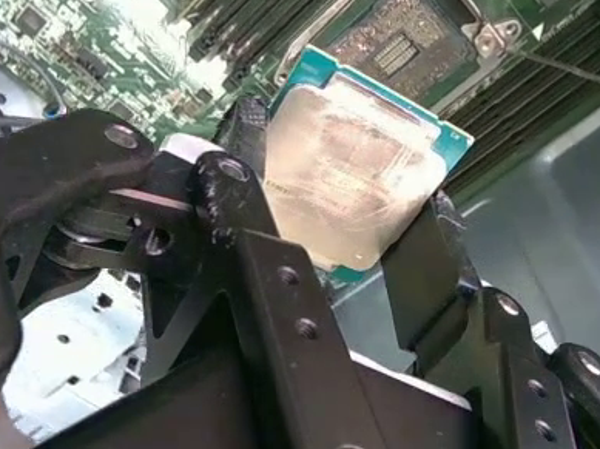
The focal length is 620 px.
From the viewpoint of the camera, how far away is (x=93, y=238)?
10.1cm

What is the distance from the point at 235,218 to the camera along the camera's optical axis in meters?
0.098

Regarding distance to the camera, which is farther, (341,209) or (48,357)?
(48,357)

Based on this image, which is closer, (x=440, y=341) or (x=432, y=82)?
(x=440, y=341)

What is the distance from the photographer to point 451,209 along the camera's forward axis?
14.9 centimetres

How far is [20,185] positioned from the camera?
0.081m

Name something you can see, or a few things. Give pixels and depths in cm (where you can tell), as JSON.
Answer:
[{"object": "thin wire lever", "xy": [576, 70]}, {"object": "cpu", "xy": [355, 182], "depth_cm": 14.4}]

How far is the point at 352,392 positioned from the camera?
7.2 cm

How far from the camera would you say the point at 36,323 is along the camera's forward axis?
28.0cm

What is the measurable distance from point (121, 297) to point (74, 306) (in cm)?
2.0

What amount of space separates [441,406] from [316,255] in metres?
0.072

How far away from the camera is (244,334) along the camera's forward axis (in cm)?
7.9

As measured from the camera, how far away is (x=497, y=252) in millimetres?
295

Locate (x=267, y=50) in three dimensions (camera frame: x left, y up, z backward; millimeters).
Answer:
(15, 82, -287)

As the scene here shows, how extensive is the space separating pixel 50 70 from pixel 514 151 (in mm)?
238

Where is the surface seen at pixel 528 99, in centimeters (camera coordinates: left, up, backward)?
(-11.2, 6.1, -29.9)

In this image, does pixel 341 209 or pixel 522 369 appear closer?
pixel 522 369
